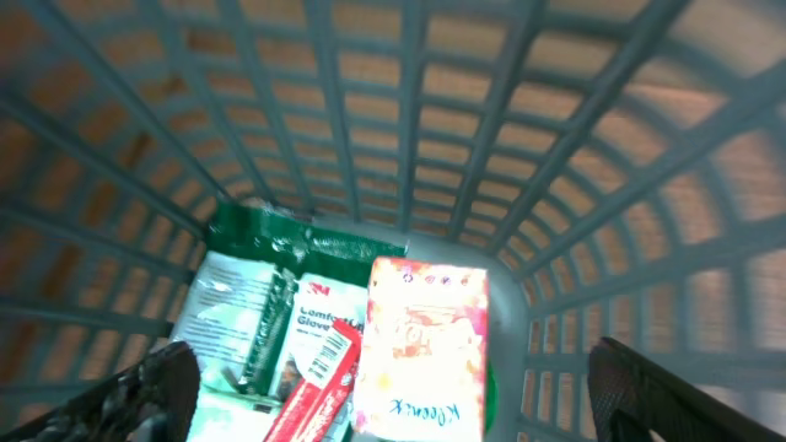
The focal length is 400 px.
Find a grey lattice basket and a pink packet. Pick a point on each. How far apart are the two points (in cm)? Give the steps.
Grey lattice basket: pixel (544, 136), depth ≈ 16.3 cm
Pink packet: pixel (421, 368), depth ≈ 16.8 cm
Difference across the image ≈ 10.9 cm
Depth difference = 16.8 - 16.3 = 0.5 cm
Distance = √(difference across the image² + depth difference²) = √(10.9² + 0.5²) = 10.9 cm
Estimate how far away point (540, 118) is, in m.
0.154
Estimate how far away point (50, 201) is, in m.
0.173
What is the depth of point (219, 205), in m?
0.272
